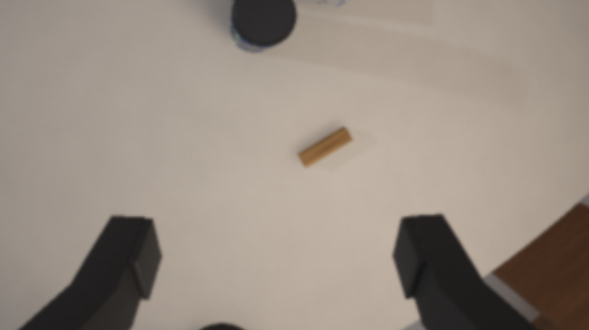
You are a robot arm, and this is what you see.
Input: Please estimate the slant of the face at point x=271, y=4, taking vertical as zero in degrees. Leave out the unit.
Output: 90
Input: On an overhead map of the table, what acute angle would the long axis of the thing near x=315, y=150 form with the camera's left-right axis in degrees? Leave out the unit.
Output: 29
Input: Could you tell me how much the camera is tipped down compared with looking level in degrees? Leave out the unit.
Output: 73
